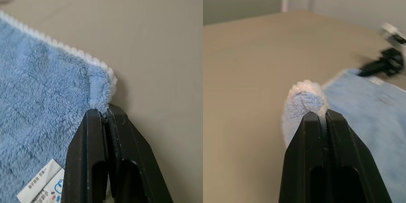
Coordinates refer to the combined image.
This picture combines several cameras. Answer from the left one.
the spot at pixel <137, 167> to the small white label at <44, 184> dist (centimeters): 5
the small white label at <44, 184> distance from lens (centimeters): 8
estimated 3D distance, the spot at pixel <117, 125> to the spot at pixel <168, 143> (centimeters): 4
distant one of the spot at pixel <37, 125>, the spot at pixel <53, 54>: spot at pixel <53, 54>
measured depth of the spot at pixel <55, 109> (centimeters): 10
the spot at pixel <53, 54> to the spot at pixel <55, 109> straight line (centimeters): 4
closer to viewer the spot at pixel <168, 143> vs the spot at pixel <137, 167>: spot at pixel <137, 167>
